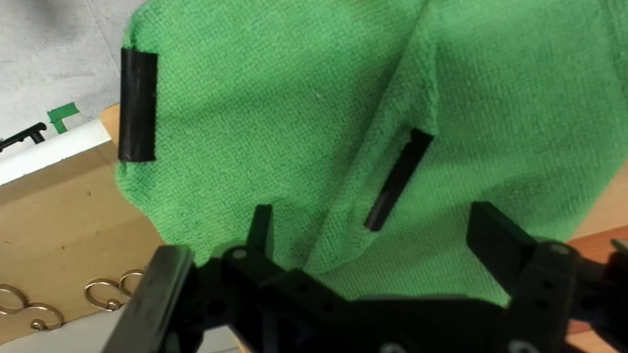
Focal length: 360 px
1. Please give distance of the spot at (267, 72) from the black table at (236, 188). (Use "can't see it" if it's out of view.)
can't see it
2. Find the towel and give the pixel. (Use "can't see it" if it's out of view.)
(245, 121)
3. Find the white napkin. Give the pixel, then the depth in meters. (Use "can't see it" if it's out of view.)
can't see it
